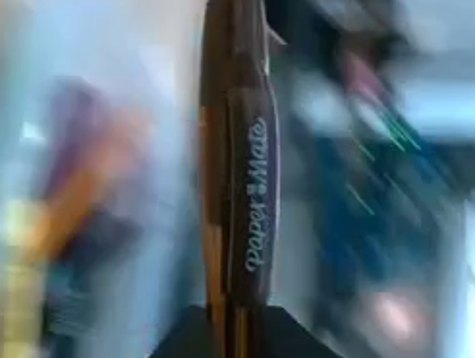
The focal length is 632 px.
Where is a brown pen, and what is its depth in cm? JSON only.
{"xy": [234, 180], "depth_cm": 9.7}
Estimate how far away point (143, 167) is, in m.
0.328
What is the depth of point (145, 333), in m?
0.303
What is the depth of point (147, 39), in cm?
38.4
